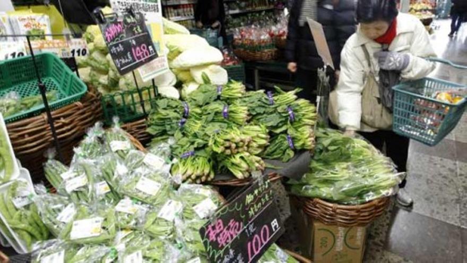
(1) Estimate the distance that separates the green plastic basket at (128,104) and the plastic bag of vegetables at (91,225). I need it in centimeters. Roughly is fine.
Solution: About 80 cm, straight-line.
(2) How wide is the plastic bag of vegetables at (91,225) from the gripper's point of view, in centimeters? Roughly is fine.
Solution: Around 15 cm, I'd say.
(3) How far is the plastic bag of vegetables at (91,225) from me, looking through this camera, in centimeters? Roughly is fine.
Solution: It's 149 cm away.
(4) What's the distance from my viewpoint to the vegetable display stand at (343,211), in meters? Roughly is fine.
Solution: Roughly 1.93 m from the viewpoint.
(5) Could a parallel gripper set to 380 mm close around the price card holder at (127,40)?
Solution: Yes.
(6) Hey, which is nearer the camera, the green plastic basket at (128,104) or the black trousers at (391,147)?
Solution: The green plastic basket is closer to the camera.
